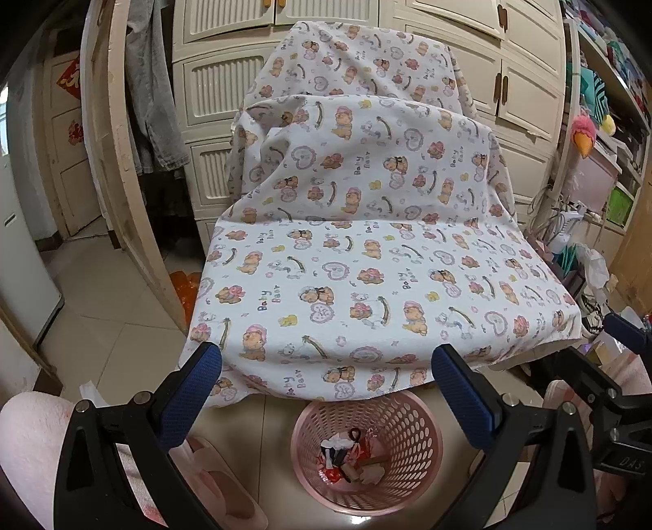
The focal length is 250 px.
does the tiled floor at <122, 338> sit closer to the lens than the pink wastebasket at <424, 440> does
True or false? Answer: False
